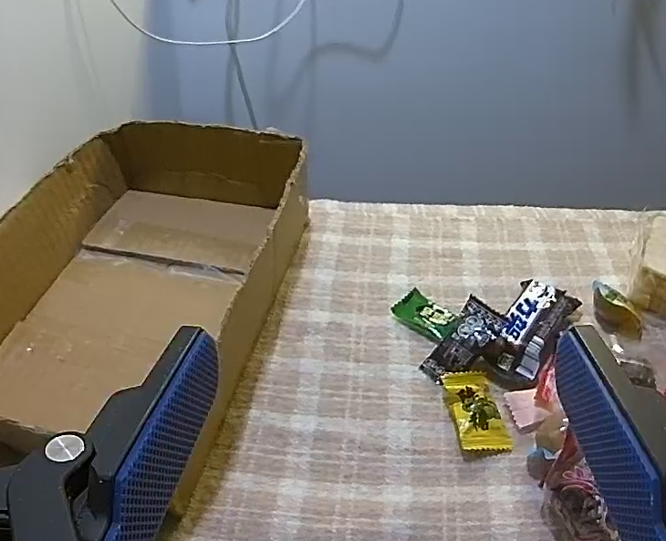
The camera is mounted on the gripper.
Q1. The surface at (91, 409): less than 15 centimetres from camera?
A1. no

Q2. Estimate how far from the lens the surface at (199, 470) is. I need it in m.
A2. The camera sees the surface at (199, 470) at a depth of 0.258 metres.

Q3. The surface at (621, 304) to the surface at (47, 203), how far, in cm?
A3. From the surface at (621, 304) to the surface at (47, 203) it is 38.1 centimetres.

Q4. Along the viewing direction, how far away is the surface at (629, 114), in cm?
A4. The estimated depth of the surface at (629, 114) from the camera is 77.4 centimetres.

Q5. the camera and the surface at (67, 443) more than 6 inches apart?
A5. no

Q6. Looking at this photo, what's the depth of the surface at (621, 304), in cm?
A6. The surface at (621, 304) has a depth from the camera of 30.9 centimetres.

